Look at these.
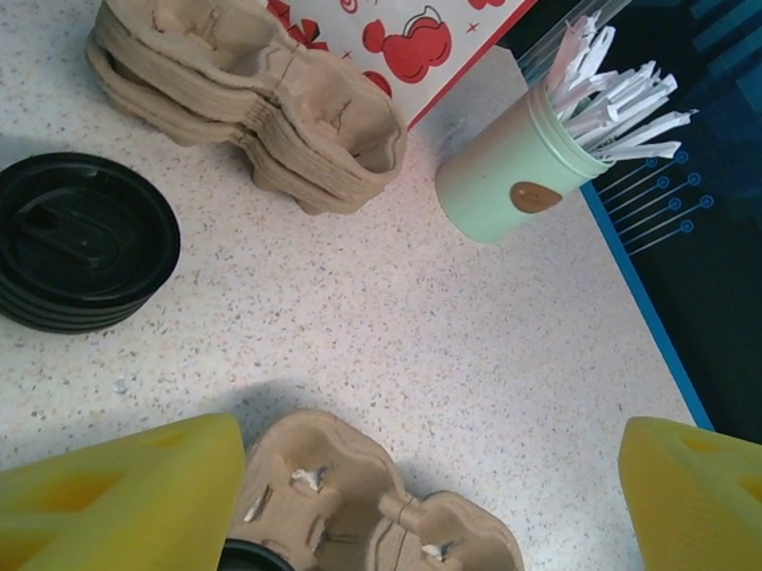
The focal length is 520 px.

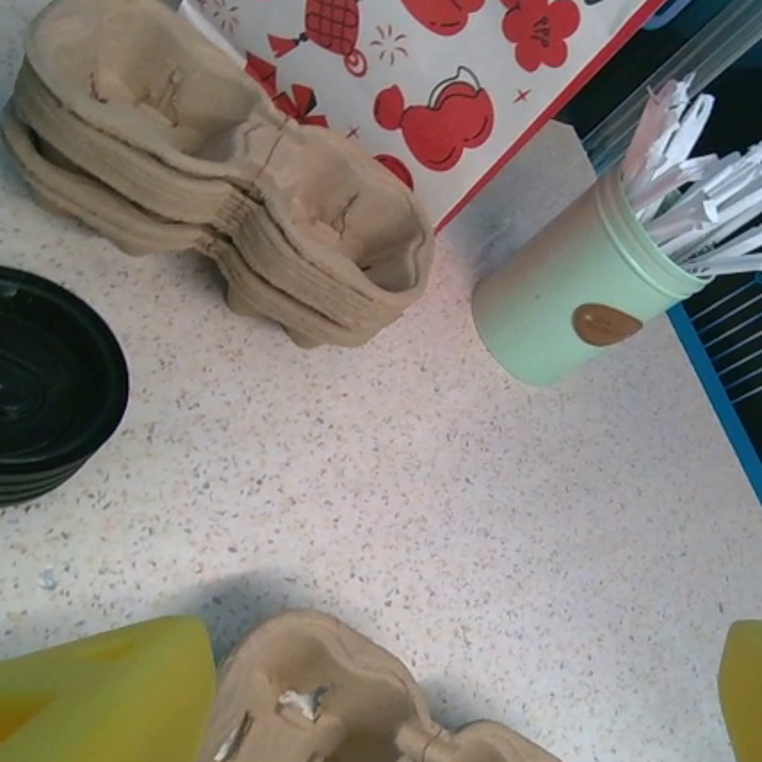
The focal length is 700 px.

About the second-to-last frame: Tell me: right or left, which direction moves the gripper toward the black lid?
left

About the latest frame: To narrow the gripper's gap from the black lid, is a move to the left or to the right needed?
left

